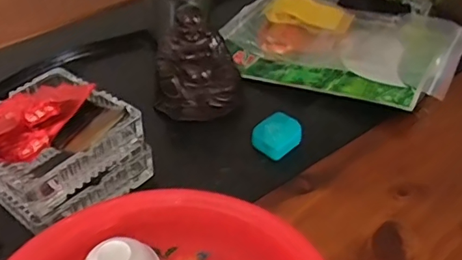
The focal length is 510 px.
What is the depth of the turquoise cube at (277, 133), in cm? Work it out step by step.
Edges: (257, 150), (297, 120)
Physical size ≈ 5.0 cm
Apparent size = √((297 - 257)² + (150 - 120)²) = 50 px
Depth = focal length · physical size / apparent size = 510 · 5.0 / 50 = 51.0 cm
